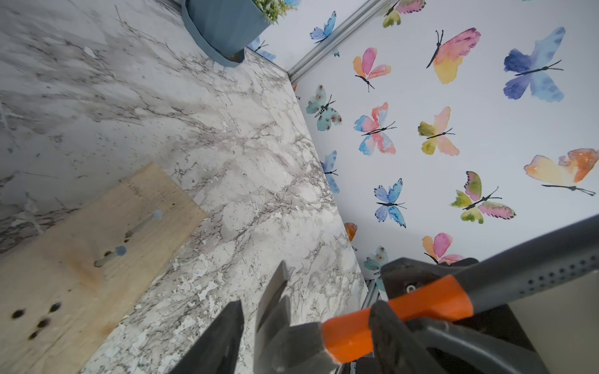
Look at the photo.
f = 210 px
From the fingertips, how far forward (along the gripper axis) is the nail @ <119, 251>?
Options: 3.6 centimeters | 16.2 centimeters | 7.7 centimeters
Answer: 7.7 centimeters
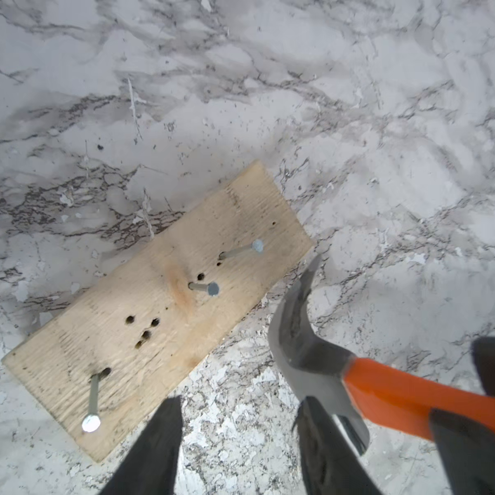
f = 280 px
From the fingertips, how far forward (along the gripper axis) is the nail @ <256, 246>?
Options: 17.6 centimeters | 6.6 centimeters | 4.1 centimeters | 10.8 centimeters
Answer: 10.8 centimeters
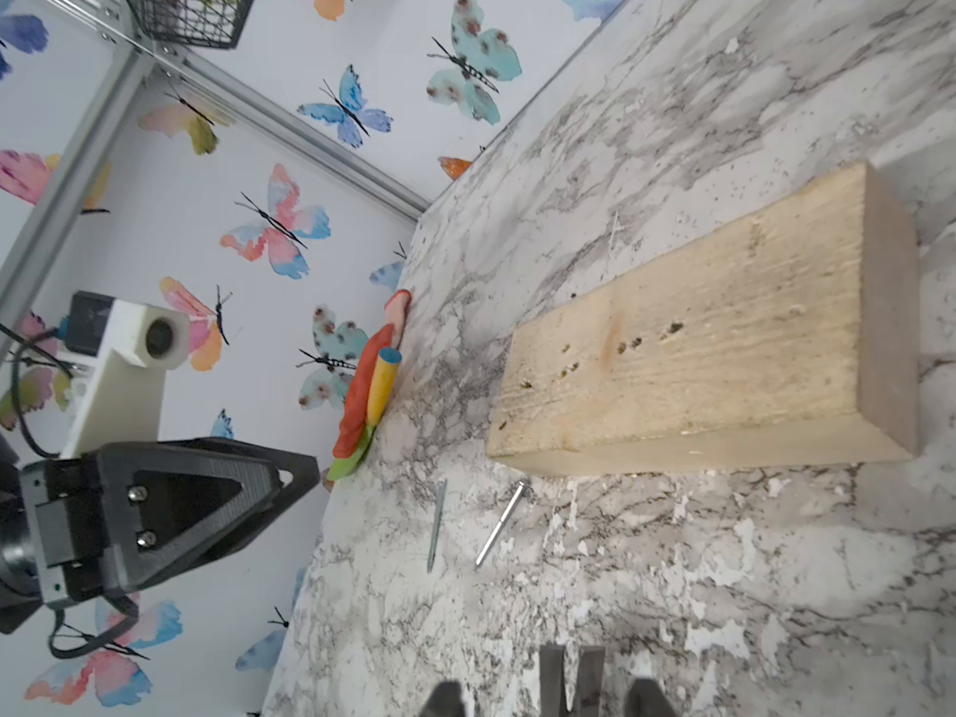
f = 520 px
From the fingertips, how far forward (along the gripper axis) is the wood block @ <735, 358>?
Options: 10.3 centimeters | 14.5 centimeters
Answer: 10.3 centimeters
